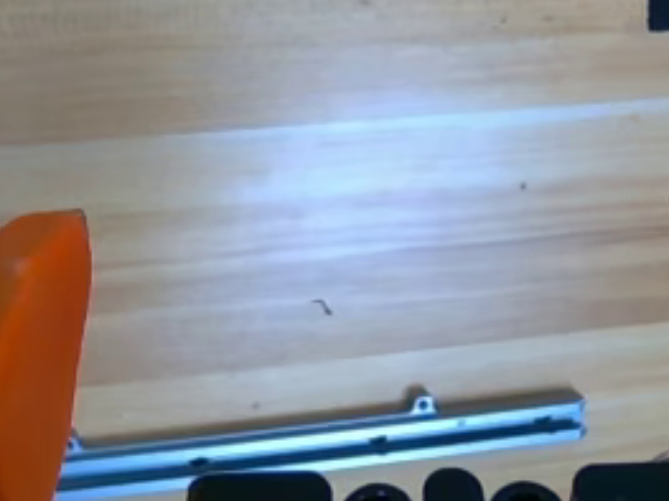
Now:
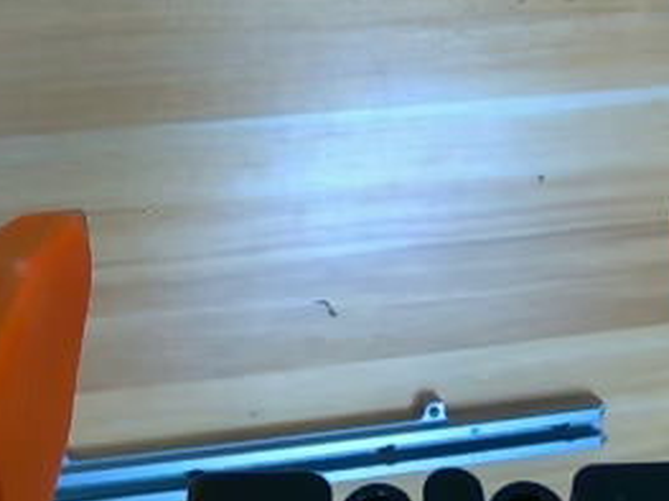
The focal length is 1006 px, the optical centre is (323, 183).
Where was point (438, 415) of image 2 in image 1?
[427, 408]
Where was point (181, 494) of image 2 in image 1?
[186, 484]
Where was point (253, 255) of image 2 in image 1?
[254, 257]
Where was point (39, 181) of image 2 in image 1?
[55, 187]
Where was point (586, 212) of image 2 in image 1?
[566, 218]
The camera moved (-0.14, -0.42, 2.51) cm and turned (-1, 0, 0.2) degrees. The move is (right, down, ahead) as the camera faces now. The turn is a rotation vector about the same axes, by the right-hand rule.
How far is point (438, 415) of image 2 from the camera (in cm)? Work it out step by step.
Match in image 1: (427, 408)
Lens distortion: small
With the camera's turn undone = (427, 408) rotated by (1, 0, -0.2) degrees = (427, 389)
Disparity in y = 389 − 415 = -26 px
Pixels from centre = 389 − 183 = 206 px
Depth = (focal length × move down − pixels from centre × move ahead) / disparity = (1006 × (-0.42) − 206 × 2.51) / (-26) = (-422.52 − 517.06) / (-26) = -939.58 / (-26) = 36.1 cm
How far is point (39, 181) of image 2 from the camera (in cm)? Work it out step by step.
Match in image 1: (55, 187)
Lens distortion: small
With the camera's turn undone = (55, 187) rotated by (1, 0, -0.2) degrees = (55, 170)
Disparity in x = 55 − 39 = 16 px
Pixels from centre = 55 − 323 = -268 px
Depth = (focal length × move right − pixels from centre × move ahead) / disparity = (1006 × (-0.14) − (-268) × 2.51) / 16 = (-140.84 − (-672.68)) / 16 = 531.84 / 16 = 33.2 cm
